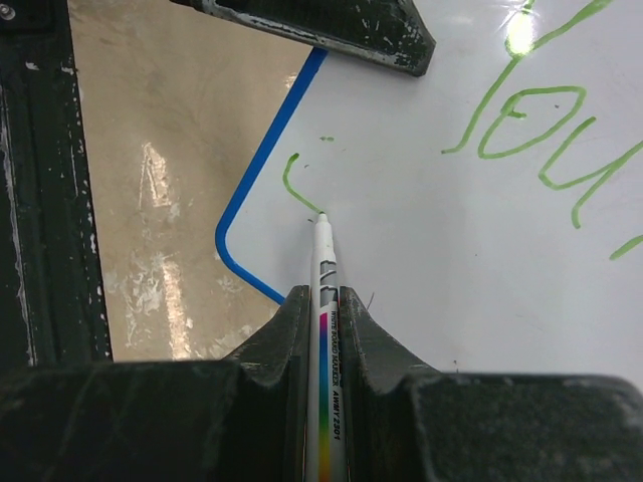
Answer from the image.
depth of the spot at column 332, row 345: 0.111 m
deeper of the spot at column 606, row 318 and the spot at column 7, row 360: The spot at column 7, row 360
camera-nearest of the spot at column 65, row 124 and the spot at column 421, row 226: The spot at column 421, row 226
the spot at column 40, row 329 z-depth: 0.345 m
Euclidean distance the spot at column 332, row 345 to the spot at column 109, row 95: 0.384 m
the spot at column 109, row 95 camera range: 0.378 m
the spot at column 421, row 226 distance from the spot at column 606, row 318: 0.087 m
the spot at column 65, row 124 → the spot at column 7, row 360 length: 0.218 m
